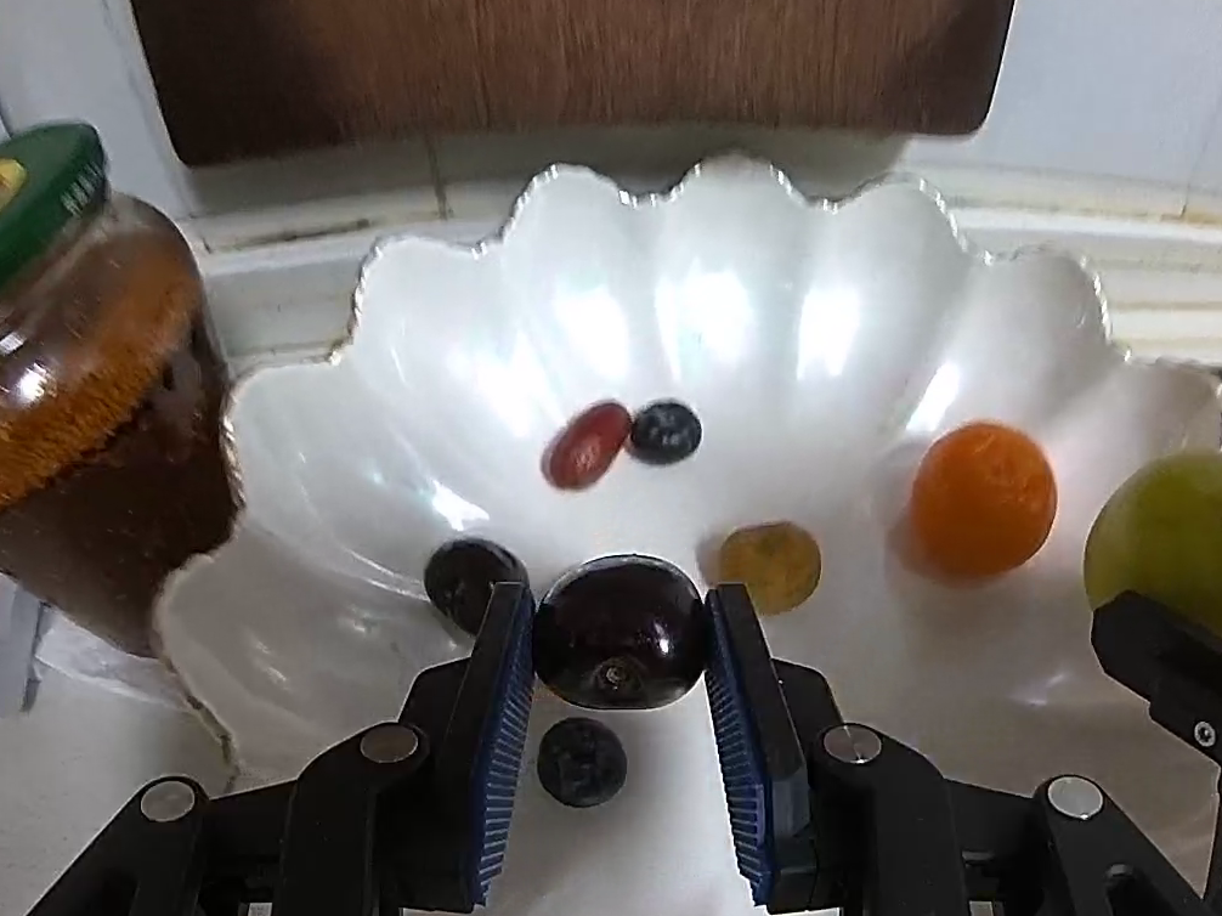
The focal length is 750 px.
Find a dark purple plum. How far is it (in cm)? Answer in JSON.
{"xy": [620, 631], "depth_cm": 11.1}
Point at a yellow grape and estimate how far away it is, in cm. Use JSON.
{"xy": [769, 563], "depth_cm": 19.4}
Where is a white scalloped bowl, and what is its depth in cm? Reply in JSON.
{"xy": [725, 209], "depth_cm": 25.0}
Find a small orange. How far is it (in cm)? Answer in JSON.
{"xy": [980, 493], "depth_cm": 19.2}
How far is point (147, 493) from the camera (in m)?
0.15
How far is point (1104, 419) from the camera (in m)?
0.20
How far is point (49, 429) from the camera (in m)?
0.13
